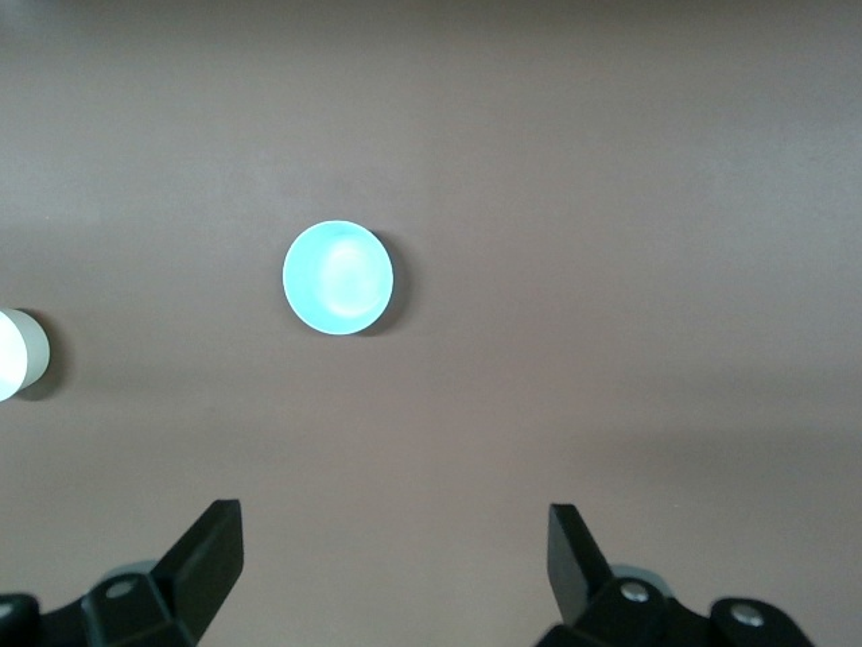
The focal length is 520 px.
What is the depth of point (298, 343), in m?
0.61
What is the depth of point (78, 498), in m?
0.68
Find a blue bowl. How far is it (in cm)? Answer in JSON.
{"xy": [337, 275], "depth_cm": 59.0}
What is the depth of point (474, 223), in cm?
56.8
